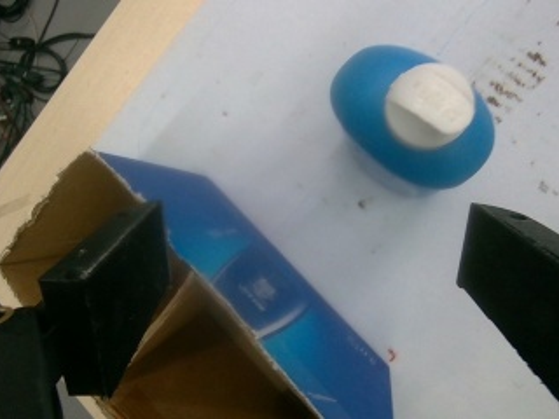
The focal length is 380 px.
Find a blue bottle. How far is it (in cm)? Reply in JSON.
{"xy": [413, 116], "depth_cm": 14.1}
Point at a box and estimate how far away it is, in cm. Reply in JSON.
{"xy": [271, 336], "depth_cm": 20.8}
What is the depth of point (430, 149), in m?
0.15
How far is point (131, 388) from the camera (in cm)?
23.6
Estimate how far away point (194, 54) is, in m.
0.37
